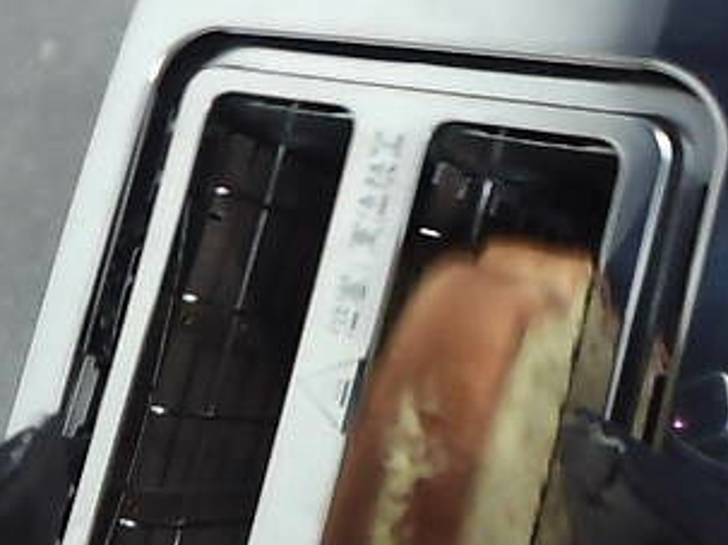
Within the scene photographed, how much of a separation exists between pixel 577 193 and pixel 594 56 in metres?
0.025

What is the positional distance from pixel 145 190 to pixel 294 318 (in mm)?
52

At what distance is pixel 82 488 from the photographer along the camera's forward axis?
238mm

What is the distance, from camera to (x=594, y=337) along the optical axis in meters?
0.185

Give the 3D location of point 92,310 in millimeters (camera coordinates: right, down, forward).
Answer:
(-61, 9, 243)

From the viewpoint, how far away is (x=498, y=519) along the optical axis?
7.34 inches

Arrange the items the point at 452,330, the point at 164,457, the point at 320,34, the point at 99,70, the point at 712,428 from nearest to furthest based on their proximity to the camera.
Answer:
the point at 712,428 → the point at 452,330 → the point at 320,34 → the point at 164,457 → the point at 99,70

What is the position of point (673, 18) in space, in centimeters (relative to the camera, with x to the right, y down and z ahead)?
(5.3, -4.4, 18.9)

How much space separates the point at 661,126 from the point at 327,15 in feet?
0.242

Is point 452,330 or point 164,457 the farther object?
point 164,457

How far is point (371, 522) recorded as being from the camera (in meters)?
0.198

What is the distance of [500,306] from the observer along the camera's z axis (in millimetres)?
193

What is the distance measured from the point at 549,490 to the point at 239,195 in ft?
0.343

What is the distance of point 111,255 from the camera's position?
24.3 cm

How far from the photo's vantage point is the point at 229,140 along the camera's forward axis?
0.245 m

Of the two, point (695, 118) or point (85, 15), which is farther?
point (85, 15)

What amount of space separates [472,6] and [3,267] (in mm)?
355

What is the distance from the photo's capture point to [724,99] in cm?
18.3

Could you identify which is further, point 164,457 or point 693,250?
point 164,457

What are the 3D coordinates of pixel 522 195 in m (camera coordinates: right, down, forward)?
(0.031, -0.015, 0.215)

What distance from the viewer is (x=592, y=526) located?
4.85 inches

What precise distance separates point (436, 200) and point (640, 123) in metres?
0.043

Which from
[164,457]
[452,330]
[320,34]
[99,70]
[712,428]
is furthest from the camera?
[99,70]
